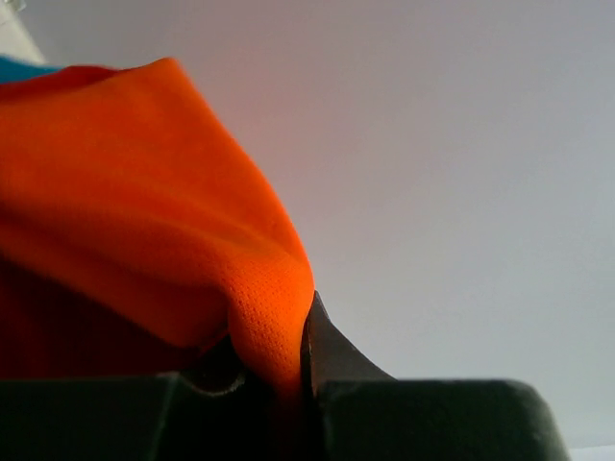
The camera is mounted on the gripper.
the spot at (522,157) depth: 34.6 centimeters
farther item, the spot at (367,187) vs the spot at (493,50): the spot at (367,187)
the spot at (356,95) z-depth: 30.6 centimeters
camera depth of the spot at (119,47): 28.1 centimeters
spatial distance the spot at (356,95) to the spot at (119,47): 18.6 centimeters
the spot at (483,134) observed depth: 33.1 centimeters
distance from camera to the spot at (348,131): 32.8 centimeters
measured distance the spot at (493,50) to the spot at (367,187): 15.4 centimeters
